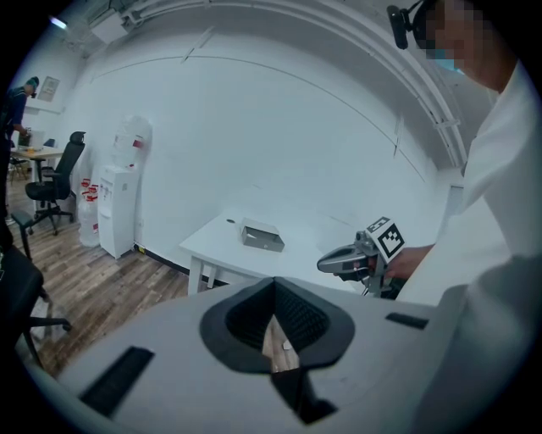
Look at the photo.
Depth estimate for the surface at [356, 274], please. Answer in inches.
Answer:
9.7 inches.
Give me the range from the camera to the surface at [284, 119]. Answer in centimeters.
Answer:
89.1 centimeters.
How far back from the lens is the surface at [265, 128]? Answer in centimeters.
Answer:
89.4 centimeters.
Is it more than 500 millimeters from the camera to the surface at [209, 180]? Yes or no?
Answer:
Yes.
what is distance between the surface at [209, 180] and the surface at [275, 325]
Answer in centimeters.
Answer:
137.5 centimeters.
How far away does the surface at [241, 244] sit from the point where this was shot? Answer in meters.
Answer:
0.654 meters.
